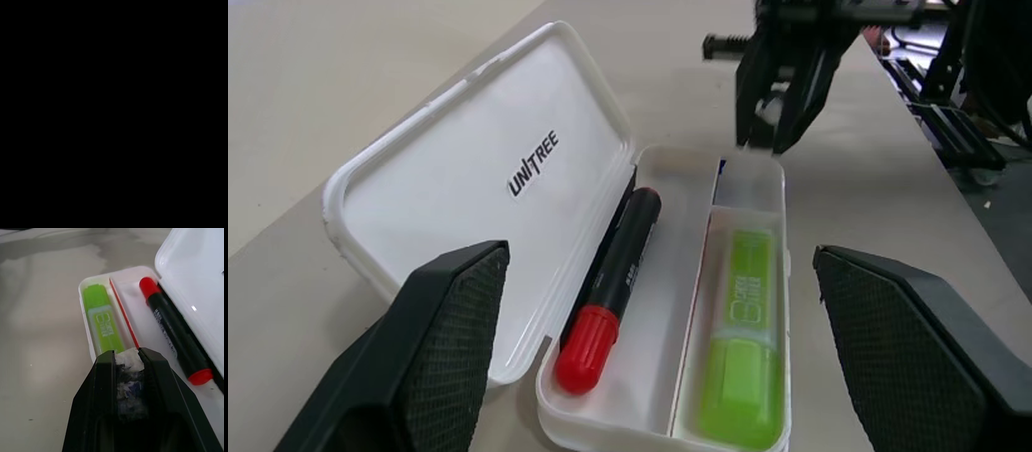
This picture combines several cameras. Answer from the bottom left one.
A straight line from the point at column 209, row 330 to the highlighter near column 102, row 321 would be 92 mm long.
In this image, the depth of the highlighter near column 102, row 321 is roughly 174 mm.
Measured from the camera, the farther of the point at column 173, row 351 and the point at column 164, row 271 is the point at column 164, row 271.
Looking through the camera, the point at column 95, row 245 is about 289 mm away.
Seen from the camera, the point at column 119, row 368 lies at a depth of 82 mm.
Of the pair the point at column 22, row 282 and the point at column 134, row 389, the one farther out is the point at column 22, row 282.
